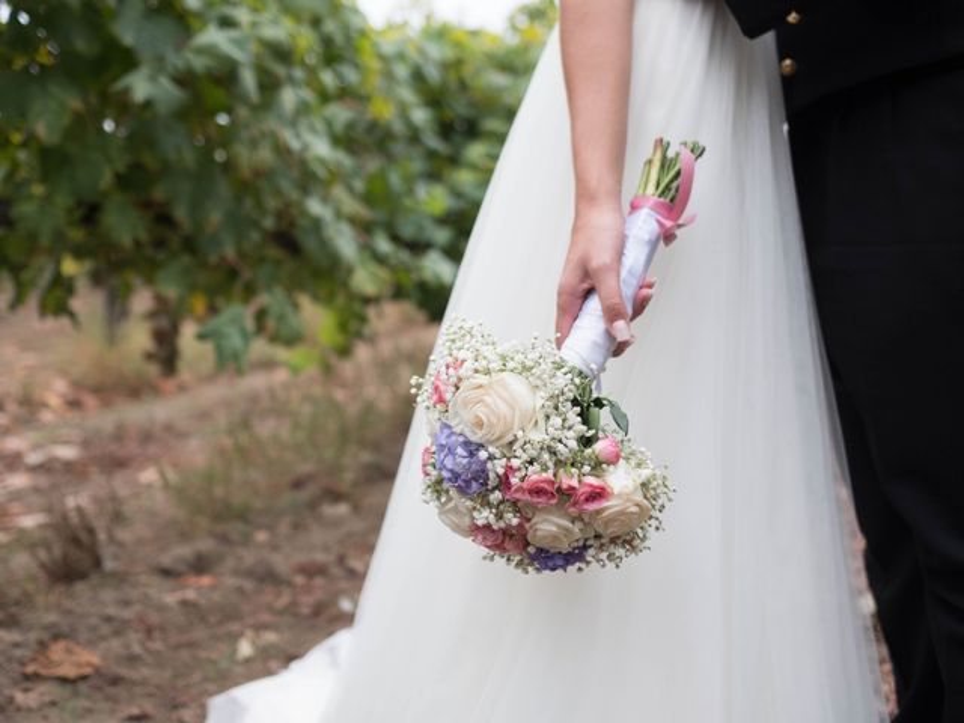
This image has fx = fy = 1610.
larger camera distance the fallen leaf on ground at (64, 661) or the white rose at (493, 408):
The fallen leaf on ground
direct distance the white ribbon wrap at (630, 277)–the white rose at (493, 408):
24 cm
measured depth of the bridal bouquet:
147 cm
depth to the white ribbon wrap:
159 cm
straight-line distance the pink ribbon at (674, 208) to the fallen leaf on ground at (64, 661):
122 cm
